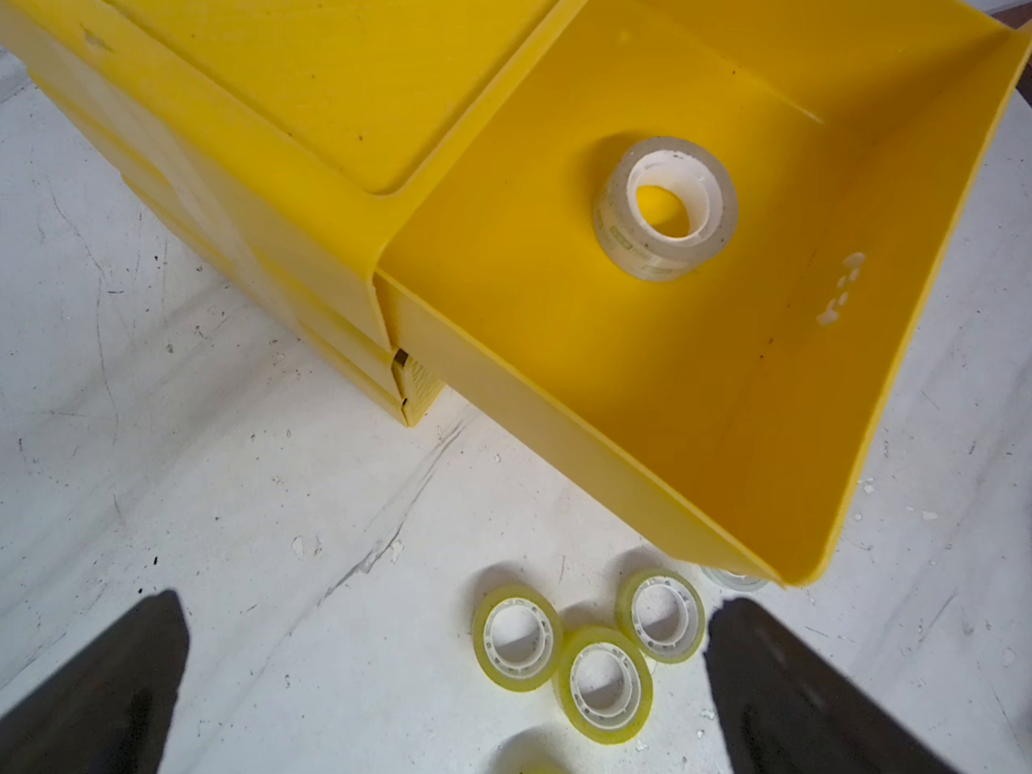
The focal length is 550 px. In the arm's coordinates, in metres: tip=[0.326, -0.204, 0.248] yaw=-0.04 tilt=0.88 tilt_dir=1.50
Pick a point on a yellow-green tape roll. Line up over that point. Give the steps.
Yellow-green tape roll: at (604, 672)
Where the gripper would land: (441, 592)
Offset right in the picture ≈ 0.088 m
Offset up in the picture ≈ -0.038 m
Picture right, in the arm's axes = (cos(yaw), sin(yaw)) = (cos(-0.04), sin(-0.04)) = (0.999, -0.040)
Picture up, in the arm's axes = (-sin(yaw), cos(yaw)) = (0.040, 0.999)
Move = offset right × picture right + offset up × picture up = 0.088 × (0.999, -0.040) + (-0.038) × (0.040, 0.999) = (0.086, -0.041) m
Target = tip + move = (0.326, -0.204) + (0.086, -0.041) = (0.412, -0.245) m
Distance to move = √(0.086² + (-0.041)²) = 0.095 m
Lined up already (within 0.02 m)? 0.095 ≥ 0.02, so no
